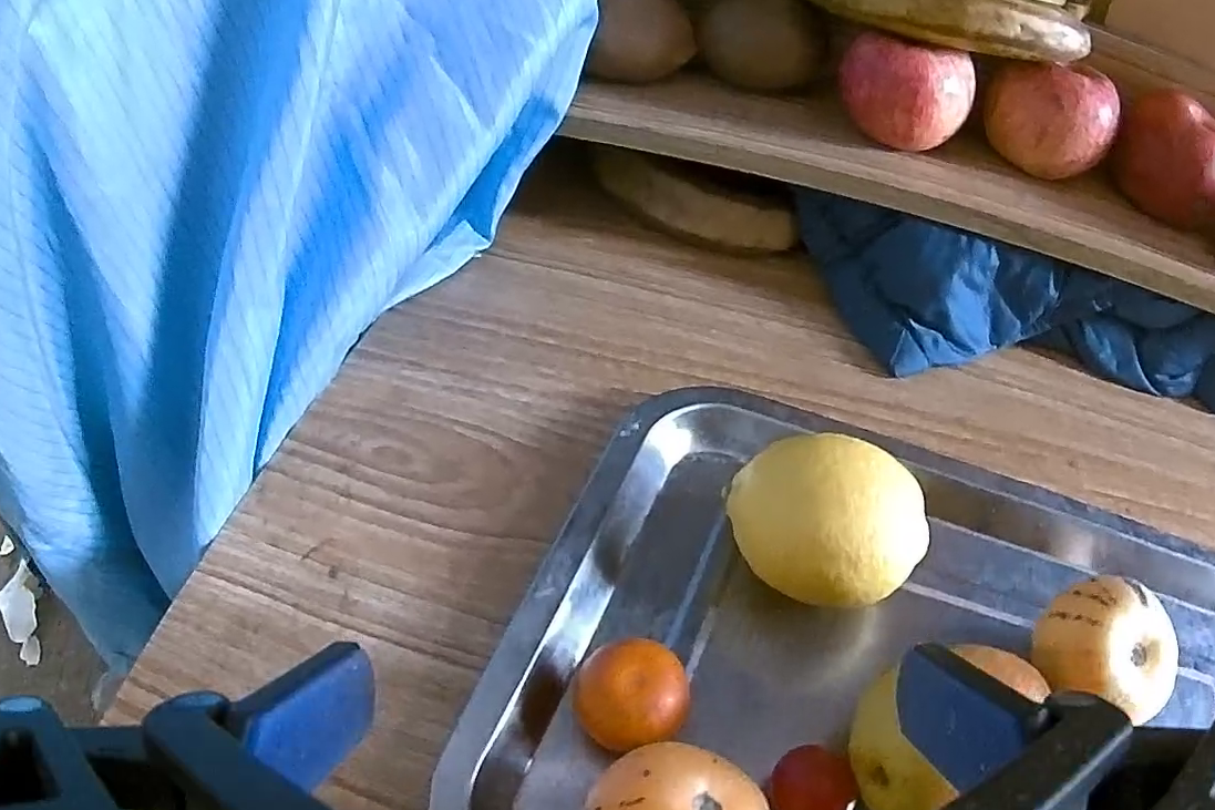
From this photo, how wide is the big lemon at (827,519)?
2.4 in
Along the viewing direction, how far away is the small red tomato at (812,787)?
7.9 in
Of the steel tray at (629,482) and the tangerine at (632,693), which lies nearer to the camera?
The tangerine
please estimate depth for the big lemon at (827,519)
8.9 in
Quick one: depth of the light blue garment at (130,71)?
7.6 in
